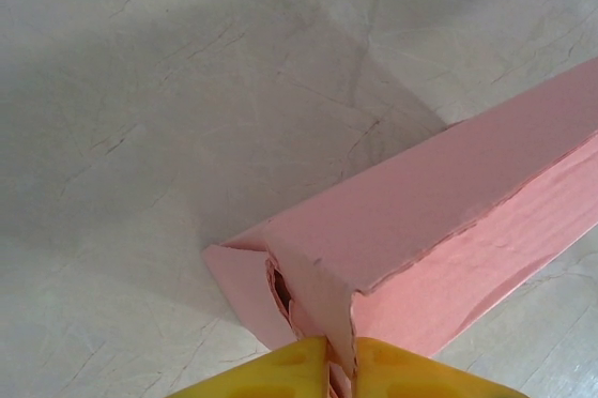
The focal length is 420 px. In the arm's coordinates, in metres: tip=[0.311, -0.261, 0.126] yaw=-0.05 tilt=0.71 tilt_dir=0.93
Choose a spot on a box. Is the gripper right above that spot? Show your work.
Box: at (461, 200)
Where the gripper would land: (243, 310)
Error right in the picture ≈ 0.024 m
Error up in the picture ≈ 0.035 m
Picture right, in the arm's axes = (cos(yaw), sin(yaw)) = (cos(-0.05), sin(-0.05)) = (0.999, -0.050)
Picture up, in the arm's axes = (-sin(yaw), cos(yaw)) = (0.050, 0.999)
Move = error right * picture right + error up * picture up = 0.024 * (0.999, -0.050) + 0.035 * (0.050, 0.999) = (0.026, 0.034) m
New position = tip + move = (0.311, -0.261) + (0.026, 0.034) = (0.337, -0.227) m
Distance to move = sqrt(0.026^2 + 0.034^2) = 0.043 m
Lined up (within 0.02 m)? 0.043 >= 0.02, so no
